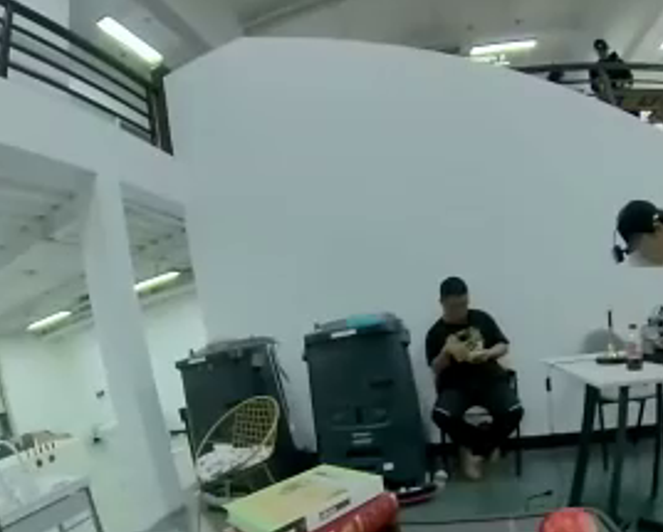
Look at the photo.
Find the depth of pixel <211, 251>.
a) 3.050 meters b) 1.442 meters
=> a
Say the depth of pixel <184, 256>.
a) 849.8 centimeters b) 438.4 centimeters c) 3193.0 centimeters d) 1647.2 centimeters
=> b
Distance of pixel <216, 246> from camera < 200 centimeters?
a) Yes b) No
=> b
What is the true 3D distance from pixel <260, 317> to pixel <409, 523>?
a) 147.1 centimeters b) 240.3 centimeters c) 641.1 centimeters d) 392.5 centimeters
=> b
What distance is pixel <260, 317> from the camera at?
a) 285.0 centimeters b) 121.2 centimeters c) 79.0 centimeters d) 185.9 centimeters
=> a
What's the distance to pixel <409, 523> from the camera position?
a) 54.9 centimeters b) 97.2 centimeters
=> a
